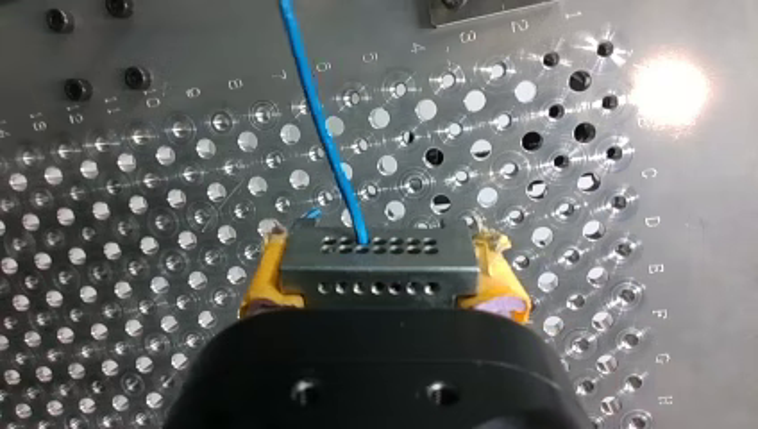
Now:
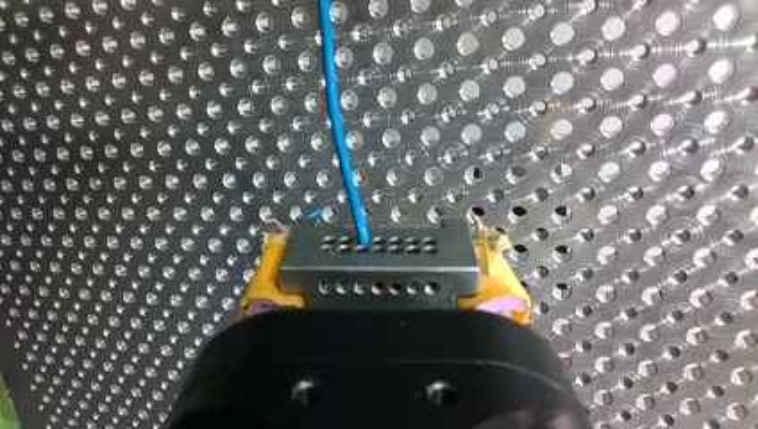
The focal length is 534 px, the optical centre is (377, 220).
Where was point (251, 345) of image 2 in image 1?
on the gripper
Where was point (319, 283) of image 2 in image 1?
moved
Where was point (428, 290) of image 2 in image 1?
moved
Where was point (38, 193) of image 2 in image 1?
out of view
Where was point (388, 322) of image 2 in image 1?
on the gripper
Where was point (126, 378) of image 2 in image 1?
out of view
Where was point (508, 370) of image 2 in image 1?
on the gripper
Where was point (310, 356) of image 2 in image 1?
on the gripper
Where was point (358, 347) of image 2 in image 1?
on the gripper
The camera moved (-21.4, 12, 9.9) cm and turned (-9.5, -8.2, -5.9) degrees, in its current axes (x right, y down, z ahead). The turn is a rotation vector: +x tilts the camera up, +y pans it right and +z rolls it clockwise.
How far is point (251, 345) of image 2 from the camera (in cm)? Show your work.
Same point in image 1: it moves with the camera, so can't triangulate
Depth ≈ 8.2 cm
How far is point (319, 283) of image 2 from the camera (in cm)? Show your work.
Same point in image 1: it moved, so can't triangulate
Depth ≈ 11.5 cm
